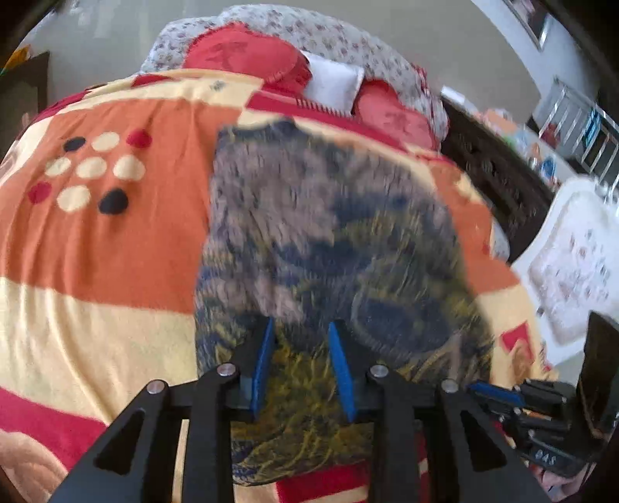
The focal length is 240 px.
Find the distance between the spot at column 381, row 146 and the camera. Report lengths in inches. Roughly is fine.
12 inches
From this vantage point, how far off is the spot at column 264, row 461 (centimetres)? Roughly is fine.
8 centimetres
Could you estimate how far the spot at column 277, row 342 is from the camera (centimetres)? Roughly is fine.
12 centimetres
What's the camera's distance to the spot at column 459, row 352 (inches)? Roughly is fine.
5 inches
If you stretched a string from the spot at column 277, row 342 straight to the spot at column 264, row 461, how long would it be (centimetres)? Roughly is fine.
6 centimetres
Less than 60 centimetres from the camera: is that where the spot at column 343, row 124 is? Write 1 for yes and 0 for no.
1
